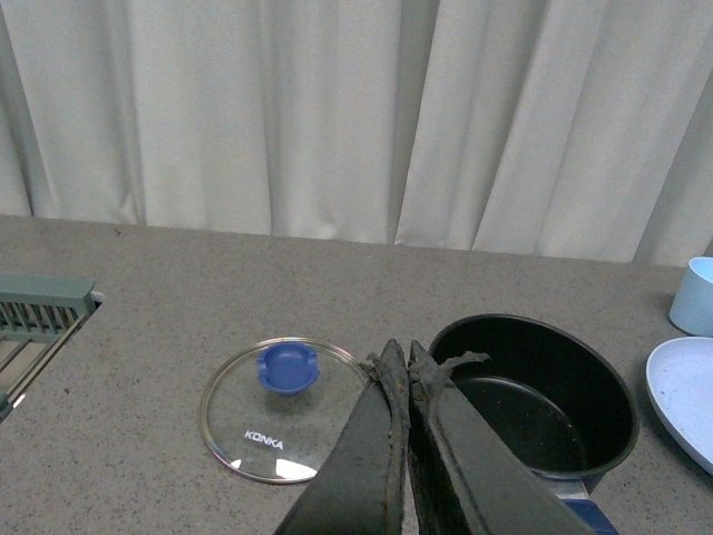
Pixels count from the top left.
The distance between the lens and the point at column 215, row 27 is 0.545 meters.
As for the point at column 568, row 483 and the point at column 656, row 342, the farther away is the point at column 656, row 342.
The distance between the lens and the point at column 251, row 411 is 0.419 meters.
